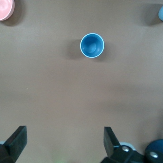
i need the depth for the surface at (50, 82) 22.3 inches
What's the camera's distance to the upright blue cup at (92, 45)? 21.0 inches
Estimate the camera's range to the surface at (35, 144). 25.2 inches
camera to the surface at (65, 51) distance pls 21.2 inches
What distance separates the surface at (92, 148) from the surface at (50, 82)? 15.2 inches
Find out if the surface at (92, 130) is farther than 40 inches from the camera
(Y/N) N
